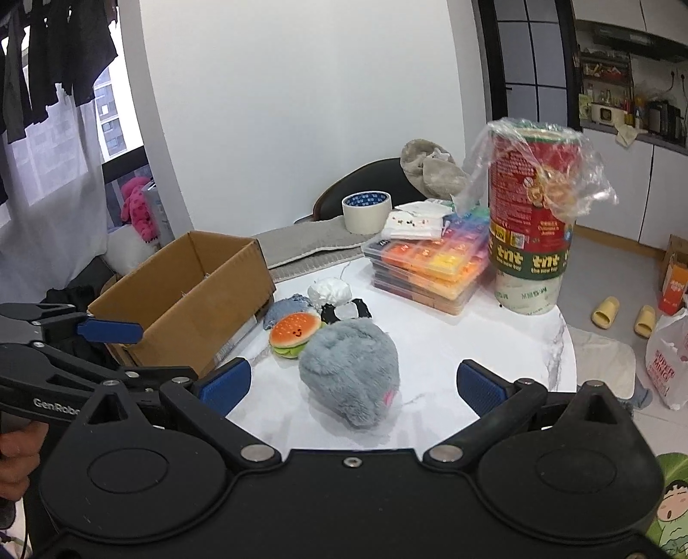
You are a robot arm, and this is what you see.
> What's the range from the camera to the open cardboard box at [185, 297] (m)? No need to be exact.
The range from the camera to the open cardboard box at [185, 297] is 0.29 m.
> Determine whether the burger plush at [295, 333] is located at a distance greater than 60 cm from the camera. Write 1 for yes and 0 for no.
0
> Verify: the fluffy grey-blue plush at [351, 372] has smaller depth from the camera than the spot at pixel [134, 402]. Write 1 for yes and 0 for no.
0
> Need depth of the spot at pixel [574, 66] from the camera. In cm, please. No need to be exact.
The distance between the lens and the spot at pixel [574, 66] is 141 cm.
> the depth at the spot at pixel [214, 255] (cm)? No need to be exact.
Along the camera's viewing axis, the spot at pixel [214, 255] is 43 cm out.
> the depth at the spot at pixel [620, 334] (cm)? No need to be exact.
From where the picture was taken, the spot at pixel [620, 334] is about 105 cm away.
